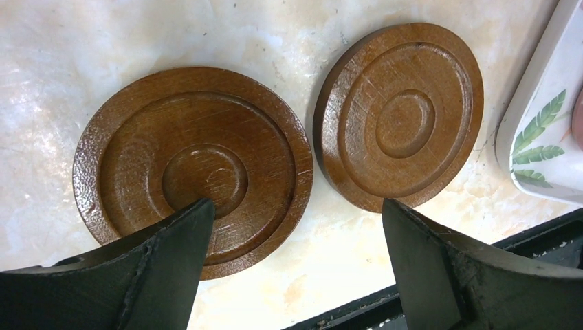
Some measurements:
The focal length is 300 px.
<question>For alignment with the leaf-print tray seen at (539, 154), would you move the gripper left or right?</question>
<answer>right</answer>
<question>distance gripper fingertips→the brown coaster seen at (195, 135)? Measure in m. Number only.</question>
<answer>0.058</answer>
<question>How deep is the leaf-print tray relative to the fingertips, in the gripper's pointing direction? Measure in m. Number only.</question>
<answer>0.069</answer>
